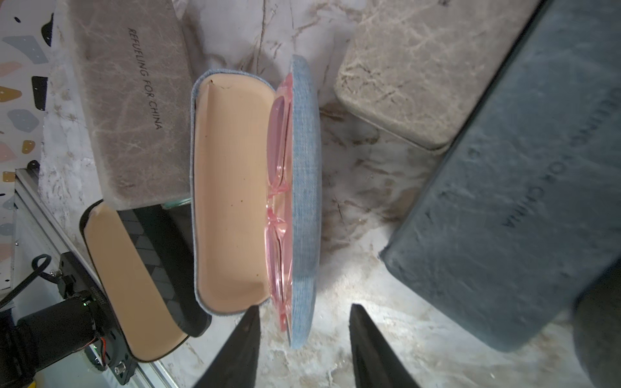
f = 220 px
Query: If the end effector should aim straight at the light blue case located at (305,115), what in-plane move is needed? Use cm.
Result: 0.1 centimetres to the left, then 7.2 centimetres up
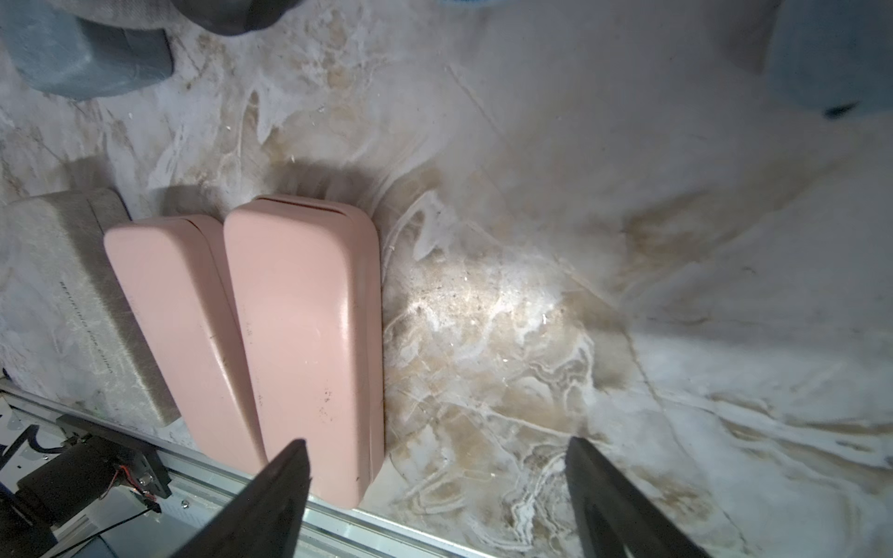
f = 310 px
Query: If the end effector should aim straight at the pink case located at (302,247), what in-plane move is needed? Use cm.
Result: 5.6 centimetres to the left, then 4.2 centimetres up
